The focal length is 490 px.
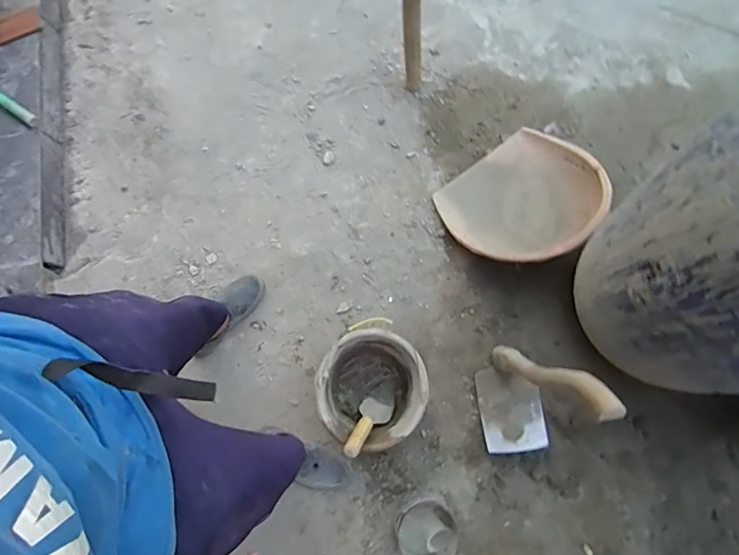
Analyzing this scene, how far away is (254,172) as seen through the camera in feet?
5.099

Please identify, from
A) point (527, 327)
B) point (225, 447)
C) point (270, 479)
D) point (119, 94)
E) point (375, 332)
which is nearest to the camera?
point (225, 447)

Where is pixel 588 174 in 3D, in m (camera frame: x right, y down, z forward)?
(0.638, -0.300, 1.436)

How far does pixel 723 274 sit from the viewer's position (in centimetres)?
71.1

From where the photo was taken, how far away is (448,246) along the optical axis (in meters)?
1.505

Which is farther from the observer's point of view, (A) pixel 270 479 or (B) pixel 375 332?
(B) pixel 375 332

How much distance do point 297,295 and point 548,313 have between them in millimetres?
732

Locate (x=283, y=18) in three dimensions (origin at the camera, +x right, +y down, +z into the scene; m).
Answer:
(-0.295, -0.890, 1.700)

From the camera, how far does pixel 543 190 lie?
1479mm

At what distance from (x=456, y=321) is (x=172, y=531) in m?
1.024

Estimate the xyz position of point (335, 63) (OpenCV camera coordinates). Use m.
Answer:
(-0.115, -0.716, 1.653)

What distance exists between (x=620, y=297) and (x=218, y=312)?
0.827m

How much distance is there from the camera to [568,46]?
5.418 ft

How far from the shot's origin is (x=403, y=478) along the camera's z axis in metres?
1.352

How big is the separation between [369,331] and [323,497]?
1.604ft

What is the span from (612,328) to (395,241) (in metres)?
0.654

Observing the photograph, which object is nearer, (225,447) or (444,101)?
(225,447)

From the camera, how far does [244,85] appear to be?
1616mm

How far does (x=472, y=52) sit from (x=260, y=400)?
1304 mm

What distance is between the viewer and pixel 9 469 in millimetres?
256

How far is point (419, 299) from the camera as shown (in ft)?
4.815

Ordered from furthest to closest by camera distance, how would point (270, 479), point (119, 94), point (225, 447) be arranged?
point (119, 94), point (270, 479), point (225, 447)
